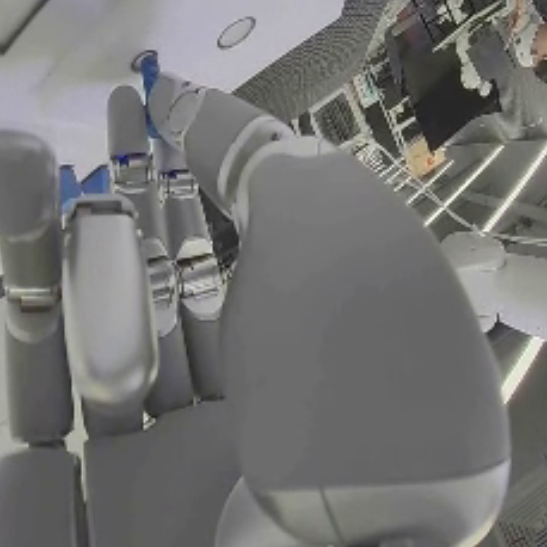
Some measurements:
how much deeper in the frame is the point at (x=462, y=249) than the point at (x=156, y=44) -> Roughly 29.6 cm.
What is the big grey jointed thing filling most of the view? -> It's a robot hand with several fingers and a thumb.
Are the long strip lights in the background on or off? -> On
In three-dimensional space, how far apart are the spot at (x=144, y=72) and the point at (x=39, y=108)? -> Approximately 4.4 cm.
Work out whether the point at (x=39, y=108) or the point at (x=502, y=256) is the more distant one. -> That would be the point at (x=502, y=256).
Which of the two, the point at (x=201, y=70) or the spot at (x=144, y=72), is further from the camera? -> My answer is the point at (x=201, y=70).
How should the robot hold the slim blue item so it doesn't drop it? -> Pinch it gently but firmly
